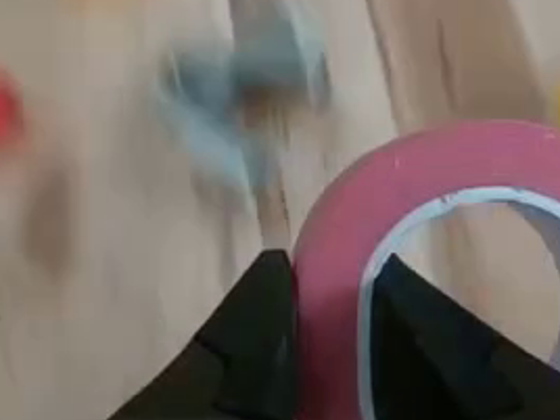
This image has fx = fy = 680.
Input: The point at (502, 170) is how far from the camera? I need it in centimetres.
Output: Around 9.7 centimeters.
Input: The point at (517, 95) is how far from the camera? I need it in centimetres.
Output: Around 20.3 centimeters.
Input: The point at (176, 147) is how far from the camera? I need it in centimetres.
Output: Around 21.3 centimeters.
